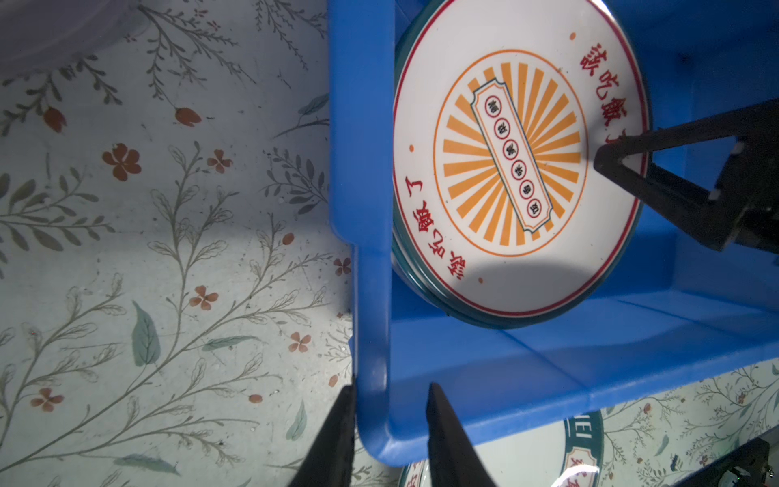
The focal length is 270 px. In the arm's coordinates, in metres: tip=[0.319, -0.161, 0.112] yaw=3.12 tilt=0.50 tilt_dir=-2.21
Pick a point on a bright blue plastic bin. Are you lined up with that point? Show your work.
Bright blue plastic bin: at (680, 318)
Where the gripper would land: (386, 400)
Offset right in the image ≈ 0.245 m
Offset up in the image ≈ -0.010 m (measured parallel to the ground, though from here the point appears above the landing spot)
Image right, in the arm's axes = (cos(yaw), sin(yaw)) = (cos(3.12), sin(3.12)) = (-1.000, 0.022)
Image up, in the arm's axes = (-sin(yaw), cos(yaw)) = (-0.022, -1.000)
Move = offset right * image right + offset up * image up = 0.245 * (-1.000, 0.022) + (-0.010) * (-0.022, -1.000) = (-0.245, 0.015) m
New position = tip + move = (0.319, -0.161) + (-0.245, 0.015) = (0.074, -0.146) m
Distance to move = sqrt((-0.245)^2 + 0.015^2) = 0.245 m
Lined up (within 0.02 m)? 0.245 >= 0.02, so no
